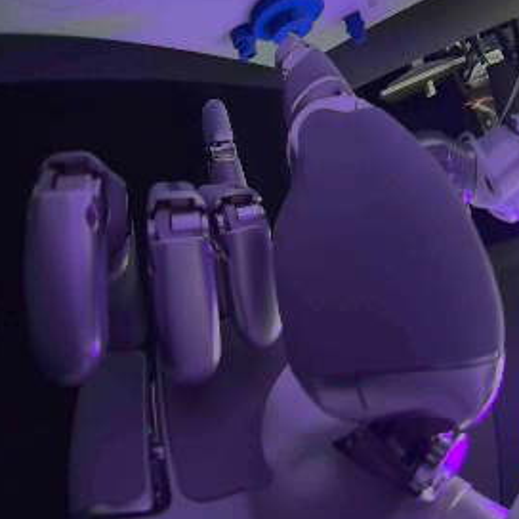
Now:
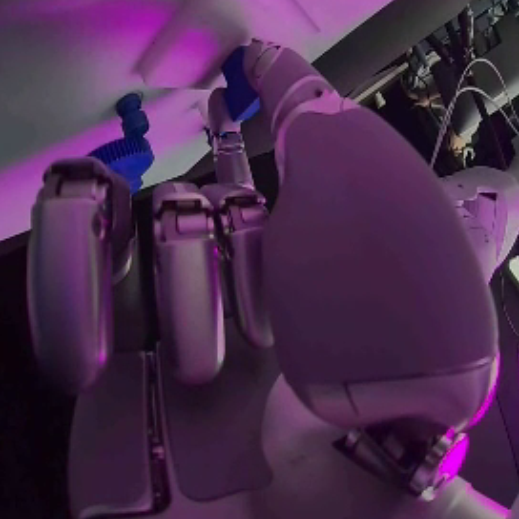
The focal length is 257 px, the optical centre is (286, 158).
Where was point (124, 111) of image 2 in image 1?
out of view
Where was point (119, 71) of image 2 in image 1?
out of view
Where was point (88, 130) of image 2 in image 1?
out of view
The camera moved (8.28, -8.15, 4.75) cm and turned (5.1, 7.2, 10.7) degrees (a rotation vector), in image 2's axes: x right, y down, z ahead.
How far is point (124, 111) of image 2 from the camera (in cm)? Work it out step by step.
Match in image 1: out of view, so can't triangulate
Depth by eye ≈ 11.3 cm
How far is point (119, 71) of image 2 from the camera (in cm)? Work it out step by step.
Match in image 1: out of view, so can't triangulate
Depth by eye ≈ 9.4 cm
